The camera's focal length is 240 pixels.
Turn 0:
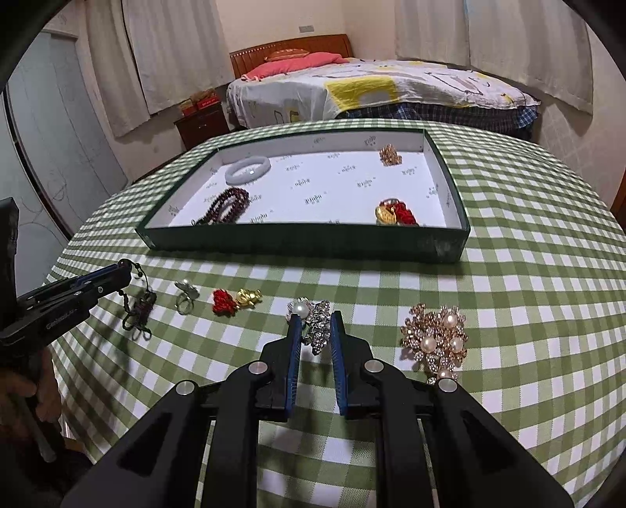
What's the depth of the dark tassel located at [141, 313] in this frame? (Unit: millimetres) The scene depth at the dark tassel located at [141, 313] is 181 mm.
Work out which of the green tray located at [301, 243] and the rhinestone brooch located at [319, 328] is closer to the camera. Comparing how far the green tray located at [301, 243] and the rhinestone brooch located at [319, 328] are from the camera, the nearer is the rhinestone brooch.
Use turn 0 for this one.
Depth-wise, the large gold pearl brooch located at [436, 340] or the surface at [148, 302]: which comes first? Of the large gold pearl brooch located at [436, 340] and the surface at [148, 302], the shallower in depth is the large gold pearl brooch located at [436, 340].
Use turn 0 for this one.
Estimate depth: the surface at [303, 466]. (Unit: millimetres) The distance from the camera to the surface at [303, 466] is 94 mm.
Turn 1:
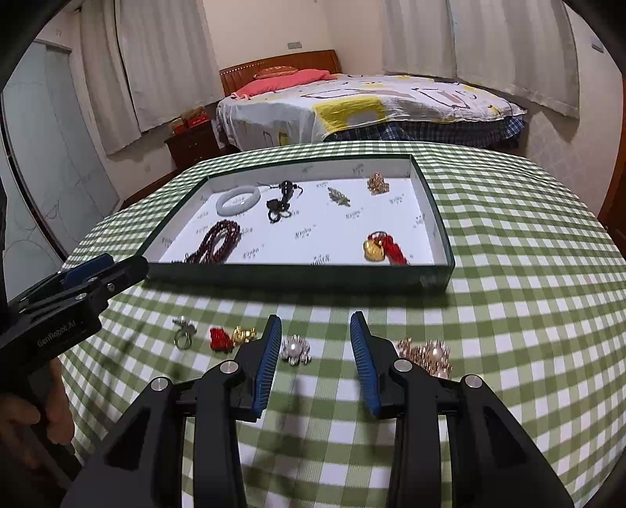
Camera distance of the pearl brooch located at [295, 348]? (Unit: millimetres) The pearl brooch located at [295, 348] sits 162 mm from the camera.
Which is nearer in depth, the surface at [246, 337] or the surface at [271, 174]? Of the surface at [246, 337] and the surface at [271, 174], the lower depth value goes to the surface at [246, 337].
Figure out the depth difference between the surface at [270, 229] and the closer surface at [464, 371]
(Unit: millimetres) How much farther the surface at [270, 229] is than the surface at [464, 371] from the camera: 145 mm.
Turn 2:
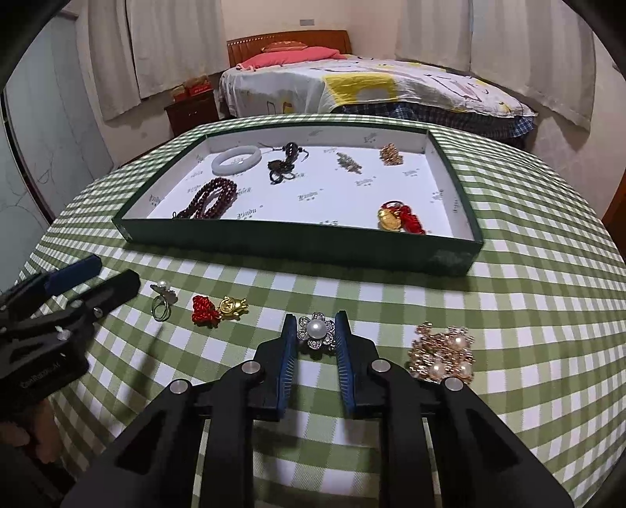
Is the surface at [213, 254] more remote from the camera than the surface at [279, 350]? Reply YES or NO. YES
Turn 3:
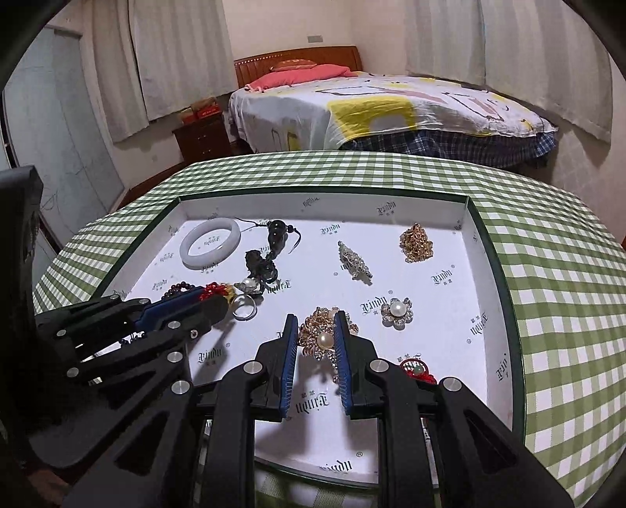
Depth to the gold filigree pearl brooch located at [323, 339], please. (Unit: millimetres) As far as I can tell, the gold filigree pearl brooch located at [323, 339] is 135 mm from the camera.
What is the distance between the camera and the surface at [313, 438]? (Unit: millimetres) The surface at [313, 438] is at a depth of 104 mm.
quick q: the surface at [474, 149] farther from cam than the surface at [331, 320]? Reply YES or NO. YES
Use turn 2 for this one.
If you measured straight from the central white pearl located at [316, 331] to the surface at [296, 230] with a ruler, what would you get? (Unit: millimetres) The direct distance between the central white pearl located at [316, 331] and the surface at [296, 230] works out to 62 mm.
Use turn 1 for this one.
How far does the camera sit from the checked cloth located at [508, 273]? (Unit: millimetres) The range from the camera to the checked cloth located at [508, 273] is 172 mm.
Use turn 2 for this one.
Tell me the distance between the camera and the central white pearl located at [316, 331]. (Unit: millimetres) In camera coordinates, the central white pearl located at [316, 331] has a depth of 126 mm.
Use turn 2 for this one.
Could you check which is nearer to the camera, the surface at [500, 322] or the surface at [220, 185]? Of the surface at [500, 322] and the surface at [220, 185], the lower depth value goes to the surface at [500, 322].
